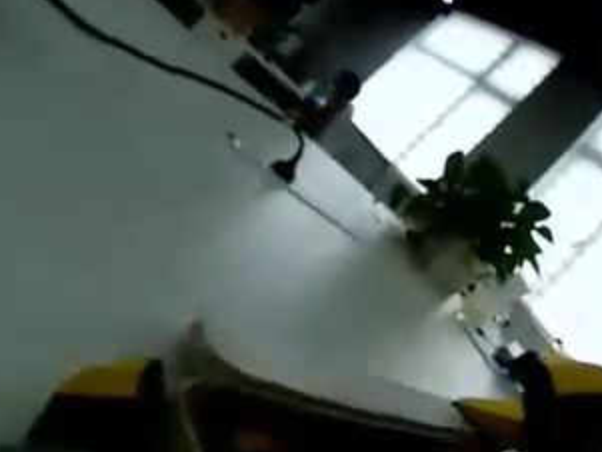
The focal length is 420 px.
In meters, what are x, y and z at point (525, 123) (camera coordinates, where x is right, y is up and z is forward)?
(1.739, 0.777, 2.847)

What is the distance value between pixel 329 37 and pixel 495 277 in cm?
466.1

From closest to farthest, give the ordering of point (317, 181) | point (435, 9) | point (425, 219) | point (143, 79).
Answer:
1. point (143, 79)
2. point (317, 181)
3. point (425, 219)
4. point (435, 9)

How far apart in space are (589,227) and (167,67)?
8.931 feet

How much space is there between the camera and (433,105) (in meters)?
3.633

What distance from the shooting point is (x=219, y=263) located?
10.01 inches

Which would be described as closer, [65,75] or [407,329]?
[65,75]

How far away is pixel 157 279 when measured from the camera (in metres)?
0.192

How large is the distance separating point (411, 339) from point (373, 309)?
70mm

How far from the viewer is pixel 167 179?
0.905ft

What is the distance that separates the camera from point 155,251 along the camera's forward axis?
0.206 meters

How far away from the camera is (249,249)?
307 mm

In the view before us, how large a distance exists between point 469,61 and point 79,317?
4142 millimetres

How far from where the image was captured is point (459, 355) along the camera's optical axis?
0.603 meters

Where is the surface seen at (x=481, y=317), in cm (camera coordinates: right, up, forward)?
(42.8, -23.0, 93.2)

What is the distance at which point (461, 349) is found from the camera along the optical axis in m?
0.652

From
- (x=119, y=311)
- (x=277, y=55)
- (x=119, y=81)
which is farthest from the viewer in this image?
(x=277, y=55)

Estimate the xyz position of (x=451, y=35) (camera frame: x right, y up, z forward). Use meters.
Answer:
(1.558, 1.997, 3.859)

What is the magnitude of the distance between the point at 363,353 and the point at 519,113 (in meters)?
3.247

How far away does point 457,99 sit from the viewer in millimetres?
3468

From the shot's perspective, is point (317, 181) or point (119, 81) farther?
point (317, 181)

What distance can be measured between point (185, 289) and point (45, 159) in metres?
0.095

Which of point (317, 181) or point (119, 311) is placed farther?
point (317, 181)
